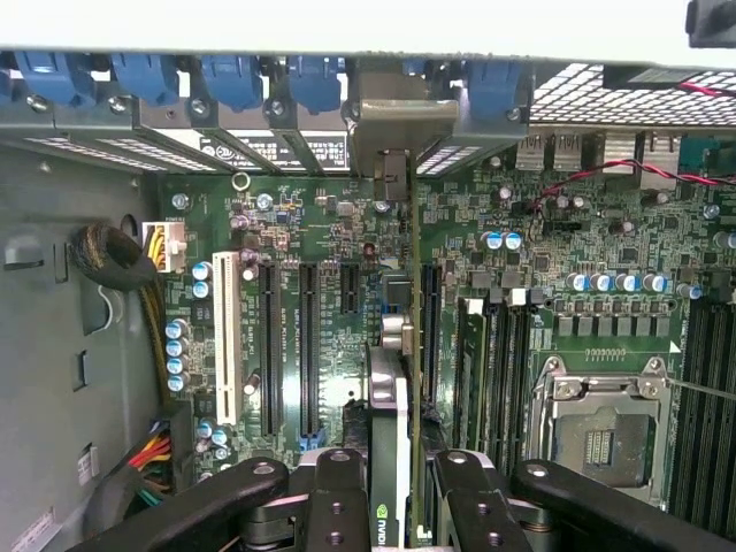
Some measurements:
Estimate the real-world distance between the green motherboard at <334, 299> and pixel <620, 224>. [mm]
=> Roughly 148 millimetres.
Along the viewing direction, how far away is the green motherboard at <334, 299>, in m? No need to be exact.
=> It's 0.23 metres away.
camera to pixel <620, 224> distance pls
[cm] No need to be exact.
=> About 22 centimetres from the camera.
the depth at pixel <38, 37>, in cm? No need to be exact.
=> Around 7 centimetres.
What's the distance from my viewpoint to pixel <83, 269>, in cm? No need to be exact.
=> It's roughly 16 centimetres from the lens.
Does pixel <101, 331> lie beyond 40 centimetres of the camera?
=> no
